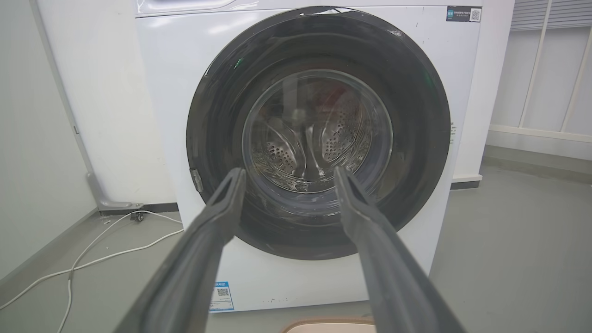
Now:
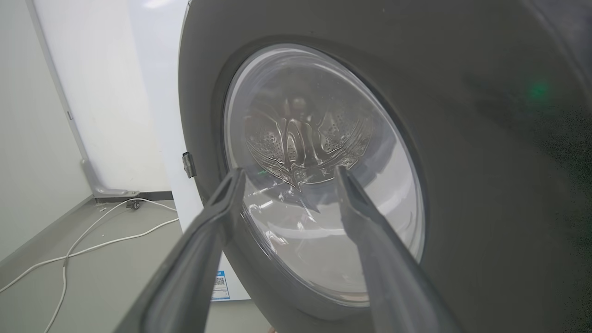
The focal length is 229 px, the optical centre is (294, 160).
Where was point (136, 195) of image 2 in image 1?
[140, 207]
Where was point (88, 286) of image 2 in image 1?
[93, 298]
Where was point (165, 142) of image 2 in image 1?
[171, 155]
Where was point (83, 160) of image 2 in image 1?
[88, 174]
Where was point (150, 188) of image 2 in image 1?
[154, 199]
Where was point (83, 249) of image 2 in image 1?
[88, 262]
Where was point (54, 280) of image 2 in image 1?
[59, 294]
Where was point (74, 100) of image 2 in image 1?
[80, 115]
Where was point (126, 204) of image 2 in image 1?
[130, 216]
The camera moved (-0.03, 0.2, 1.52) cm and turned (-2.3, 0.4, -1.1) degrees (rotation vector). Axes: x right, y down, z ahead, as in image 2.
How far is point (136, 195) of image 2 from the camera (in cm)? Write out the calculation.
Same point in image 1: (140, 207)
Lens distortion: small
Without the rotation = (140, 207) rotated by (2.3, -0.4, 1.1) degrees = (138, 195)
Parallax in x = 138 - 136 = 2 px, too small to triangulate
Depth ≈ 114.3 cm
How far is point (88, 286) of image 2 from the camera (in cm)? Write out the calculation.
Same point in image 1: (93, 298)
Lens distortion: too large to triangulate
Depth ≈ 71.7 cm
